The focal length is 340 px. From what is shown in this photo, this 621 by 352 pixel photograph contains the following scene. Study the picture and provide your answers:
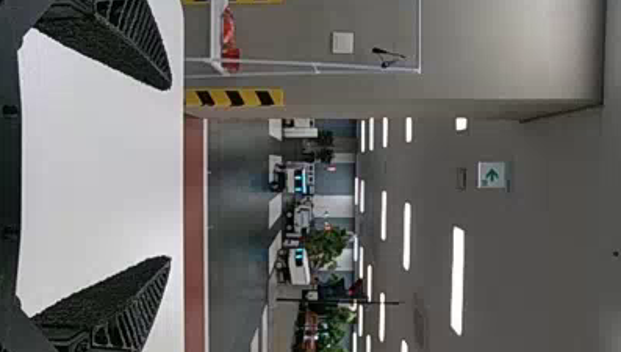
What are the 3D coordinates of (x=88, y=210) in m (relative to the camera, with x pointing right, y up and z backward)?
(-0.227, -0.035, -0.341)

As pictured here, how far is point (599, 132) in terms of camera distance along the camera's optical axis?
79.64 inches

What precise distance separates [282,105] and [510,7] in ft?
4.882

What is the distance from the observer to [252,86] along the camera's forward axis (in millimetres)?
2080

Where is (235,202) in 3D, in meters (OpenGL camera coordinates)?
(-0.933, -0.329, -4.192)

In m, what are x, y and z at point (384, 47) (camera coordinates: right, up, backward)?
(0.445, 0.780, -2.051)

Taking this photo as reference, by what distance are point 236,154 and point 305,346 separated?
7738 millimetres

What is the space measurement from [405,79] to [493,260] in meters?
2.178

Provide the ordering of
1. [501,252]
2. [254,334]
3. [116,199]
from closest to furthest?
[116,199] < [501,252] < [254,334]

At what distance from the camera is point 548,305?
2.473 m

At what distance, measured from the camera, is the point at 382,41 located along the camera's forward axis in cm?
204.7

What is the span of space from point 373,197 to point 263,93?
7.120 m

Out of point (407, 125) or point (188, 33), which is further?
point (407, 125)

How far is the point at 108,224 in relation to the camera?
376mm

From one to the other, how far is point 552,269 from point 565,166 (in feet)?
2.441

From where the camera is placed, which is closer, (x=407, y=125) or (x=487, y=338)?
(x=487, y=338)

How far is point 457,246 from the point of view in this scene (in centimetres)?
405.2

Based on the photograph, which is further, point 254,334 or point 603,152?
point 254,334

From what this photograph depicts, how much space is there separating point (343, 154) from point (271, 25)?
7564mm

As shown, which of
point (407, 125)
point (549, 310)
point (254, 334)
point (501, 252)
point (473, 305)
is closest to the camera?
point (549, 310)

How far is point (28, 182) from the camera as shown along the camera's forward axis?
0.881 ft

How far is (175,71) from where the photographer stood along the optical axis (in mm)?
538

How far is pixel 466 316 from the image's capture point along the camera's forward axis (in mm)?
3829
